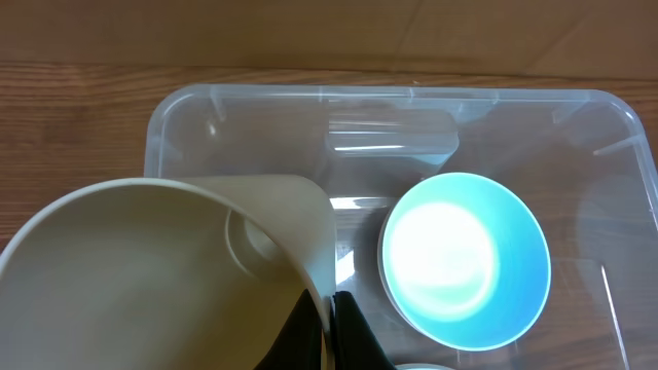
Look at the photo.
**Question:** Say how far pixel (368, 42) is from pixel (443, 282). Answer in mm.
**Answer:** around 211 millimeters

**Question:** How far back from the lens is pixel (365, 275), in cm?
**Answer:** around 28.5 centimeters

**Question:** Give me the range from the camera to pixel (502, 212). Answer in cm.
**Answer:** around 25.2 centimeters

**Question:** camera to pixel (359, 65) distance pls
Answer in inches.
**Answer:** around 12.9 inches

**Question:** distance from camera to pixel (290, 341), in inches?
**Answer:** around 2.5 inches

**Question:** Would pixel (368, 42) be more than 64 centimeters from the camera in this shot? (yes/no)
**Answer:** no

